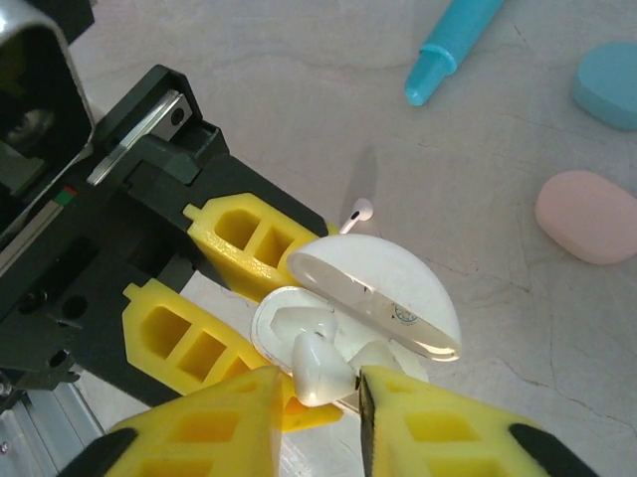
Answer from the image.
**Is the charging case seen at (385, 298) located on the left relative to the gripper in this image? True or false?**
False

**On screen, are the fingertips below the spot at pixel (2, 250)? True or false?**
True

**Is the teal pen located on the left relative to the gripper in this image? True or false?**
False

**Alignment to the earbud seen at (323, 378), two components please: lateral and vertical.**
Right by 0.1 centimeters / up by 0.5 centimeters

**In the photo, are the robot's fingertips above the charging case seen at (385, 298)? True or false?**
False

